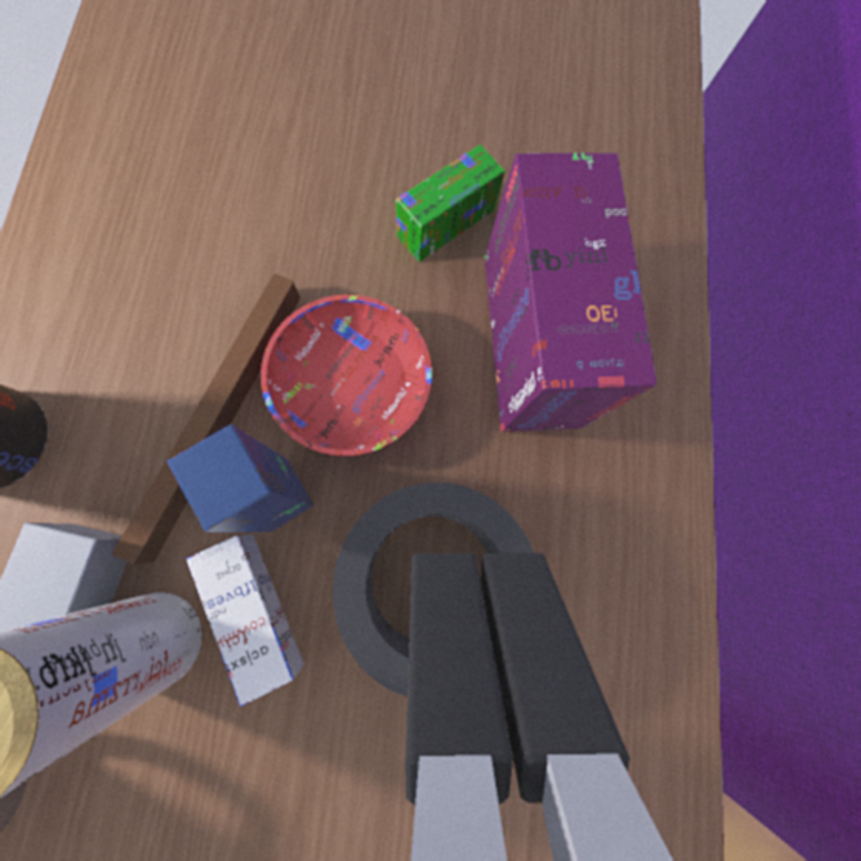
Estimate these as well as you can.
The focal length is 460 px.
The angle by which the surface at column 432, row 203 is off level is 0°.
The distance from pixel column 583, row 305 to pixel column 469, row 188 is 13.4 cm.
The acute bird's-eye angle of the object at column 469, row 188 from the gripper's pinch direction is 39°.
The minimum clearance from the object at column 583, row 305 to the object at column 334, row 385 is 4.6 cm.
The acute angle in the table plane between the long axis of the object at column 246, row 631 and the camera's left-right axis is 65°.
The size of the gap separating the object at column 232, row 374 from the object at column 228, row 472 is 2.7 cm.
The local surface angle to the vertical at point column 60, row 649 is 0°.
